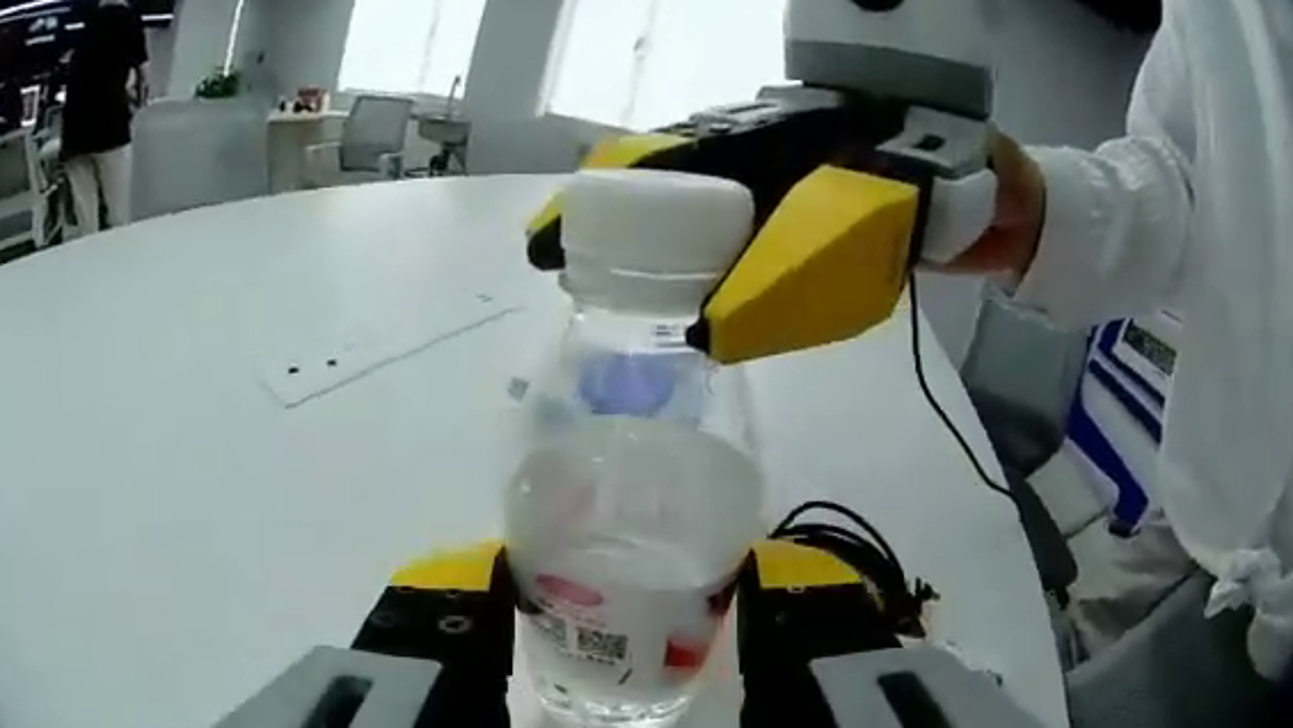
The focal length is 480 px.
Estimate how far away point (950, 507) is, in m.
0.334
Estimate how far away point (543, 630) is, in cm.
9.6
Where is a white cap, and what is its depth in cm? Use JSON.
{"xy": [648, 234], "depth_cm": 7.1}
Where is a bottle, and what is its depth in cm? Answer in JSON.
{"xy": [635, 502], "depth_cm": 8.0}
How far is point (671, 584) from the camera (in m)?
0.082
